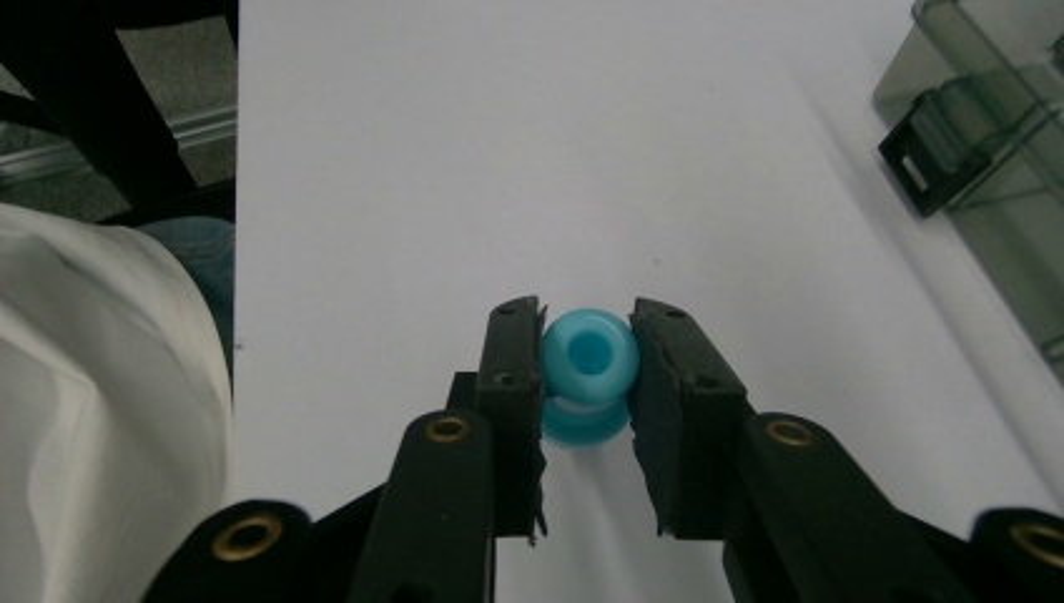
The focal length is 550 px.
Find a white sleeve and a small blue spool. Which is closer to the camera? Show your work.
White sleeve: at (101, 405), depth ≈ 20.8 cm
Small blue spool: at (590, 375), depth ≈ 9.2 cm
Compare the depths: 9.2 < 20.8
Answer: small blue spool
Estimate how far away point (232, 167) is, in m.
1.066
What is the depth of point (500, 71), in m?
0.206
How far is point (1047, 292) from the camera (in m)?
0.136
